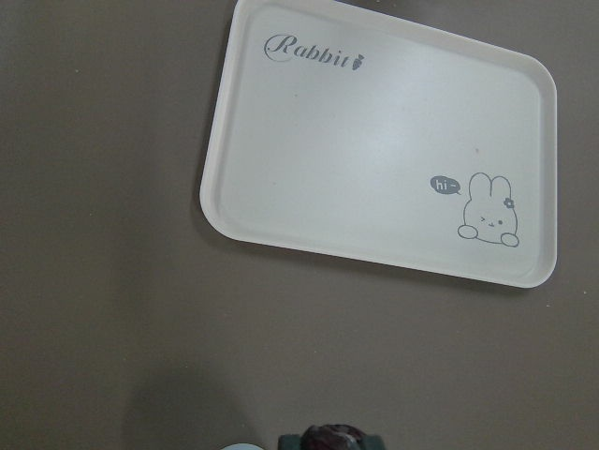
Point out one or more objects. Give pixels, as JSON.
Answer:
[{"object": "cherries", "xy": [333, 437]}]

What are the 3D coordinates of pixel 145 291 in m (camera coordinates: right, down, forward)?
(-0.110, 0.045, 0.312)

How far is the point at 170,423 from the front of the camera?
29.9 centimetres

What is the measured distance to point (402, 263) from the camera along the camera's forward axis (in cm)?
35.0

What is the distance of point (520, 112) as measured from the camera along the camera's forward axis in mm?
412

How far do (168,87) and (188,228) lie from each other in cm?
11.4

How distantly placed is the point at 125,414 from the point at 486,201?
33.3cm

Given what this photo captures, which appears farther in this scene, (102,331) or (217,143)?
(217,143)

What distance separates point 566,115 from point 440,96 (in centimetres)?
13.7

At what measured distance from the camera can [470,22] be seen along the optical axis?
1.382ft

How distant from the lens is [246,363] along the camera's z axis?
317mm

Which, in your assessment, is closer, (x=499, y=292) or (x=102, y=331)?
(x=102, y=331)

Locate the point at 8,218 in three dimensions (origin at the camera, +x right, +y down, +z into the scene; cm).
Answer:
(-20.2, -0.6, 30.2)

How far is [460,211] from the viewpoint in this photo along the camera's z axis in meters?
0.378

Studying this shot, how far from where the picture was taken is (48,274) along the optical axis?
11.82 inches

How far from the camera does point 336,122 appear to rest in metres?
0.369

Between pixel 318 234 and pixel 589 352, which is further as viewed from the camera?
pixel 589 352

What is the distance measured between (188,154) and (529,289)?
309mm
